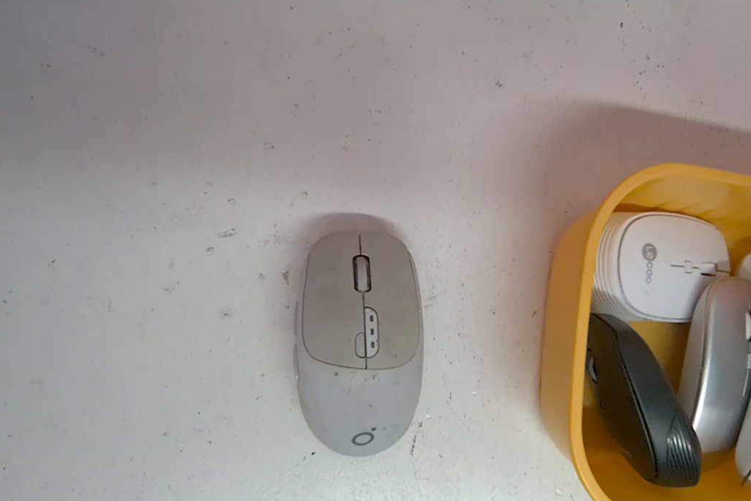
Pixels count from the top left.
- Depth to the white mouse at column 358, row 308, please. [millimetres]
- 234 mm.
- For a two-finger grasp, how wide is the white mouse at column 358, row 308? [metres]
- 0.060 m.
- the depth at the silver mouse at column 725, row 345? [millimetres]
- 270 mm.
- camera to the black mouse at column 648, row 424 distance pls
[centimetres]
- 23.6 cm.
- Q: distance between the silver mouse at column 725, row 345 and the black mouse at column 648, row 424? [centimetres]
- 7.4 cm.
